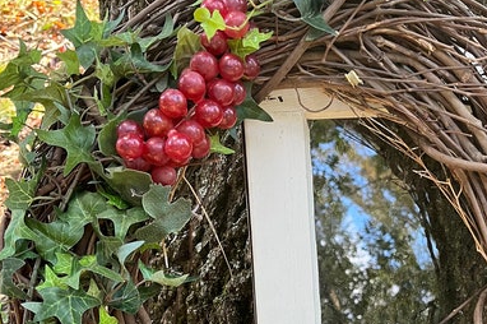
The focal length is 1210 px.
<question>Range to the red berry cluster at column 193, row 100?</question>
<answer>915 millimeters</answer>
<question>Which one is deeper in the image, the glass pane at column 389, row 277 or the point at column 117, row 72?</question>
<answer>the glass pane at column 389, row 277</answer>
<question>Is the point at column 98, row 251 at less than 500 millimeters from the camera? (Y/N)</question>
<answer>N</answer>
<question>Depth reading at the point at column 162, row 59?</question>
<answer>942 millimeters</answer>
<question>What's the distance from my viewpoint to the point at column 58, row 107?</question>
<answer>921 millimeters</answer>
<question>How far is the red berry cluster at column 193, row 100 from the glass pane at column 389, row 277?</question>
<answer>262 millimeters</answer>
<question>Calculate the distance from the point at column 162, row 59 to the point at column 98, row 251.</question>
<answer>157 millimeters</answer>
